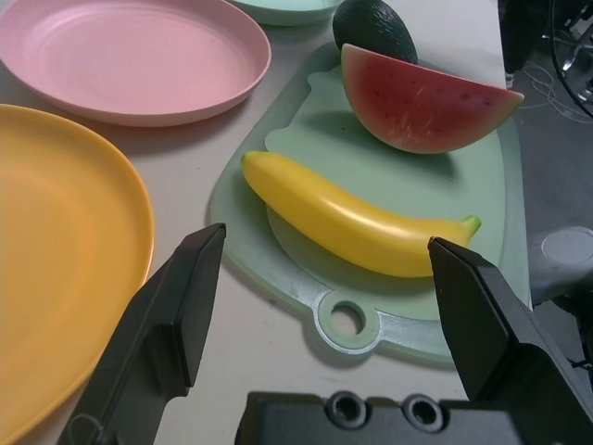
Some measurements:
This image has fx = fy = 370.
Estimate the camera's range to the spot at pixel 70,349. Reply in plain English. Close to 16.6 centimetres.
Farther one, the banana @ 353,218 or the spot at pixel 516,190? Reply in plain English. The spot at pixel 516,190 is further.
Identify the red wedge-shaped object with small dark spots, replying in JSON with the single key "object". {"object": "watermelon slice"}
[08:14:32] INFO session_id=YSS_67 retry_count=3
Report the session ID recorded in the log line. The session ID is YSS_67.
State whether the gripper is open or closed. The gripper is open.
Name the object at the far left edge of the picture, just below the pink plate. an orange-yellow plate
